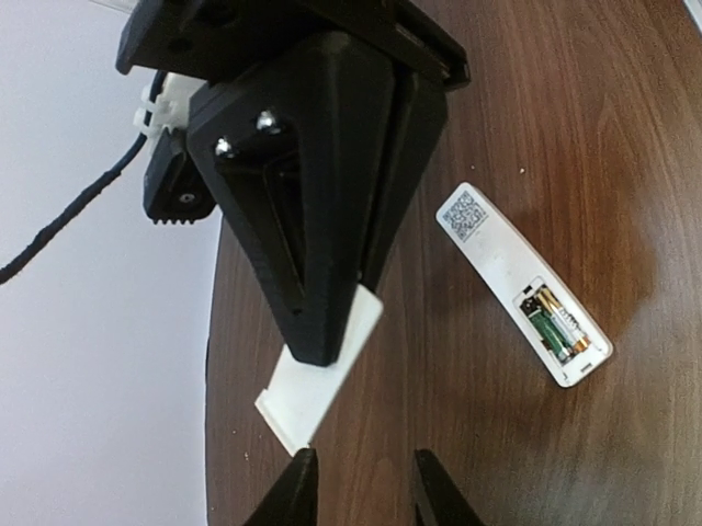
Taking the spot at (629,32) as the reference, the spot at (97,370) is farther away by 13.1 inches.
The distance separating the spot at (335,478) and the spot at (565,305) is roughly 10.5 inches.
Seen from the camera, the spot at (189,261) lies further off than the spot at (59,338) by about 6.6 inches.
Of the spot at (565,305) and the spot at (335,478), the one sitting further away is the spot at (335,478).
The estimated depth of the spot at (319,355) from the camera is 3.8 inches.
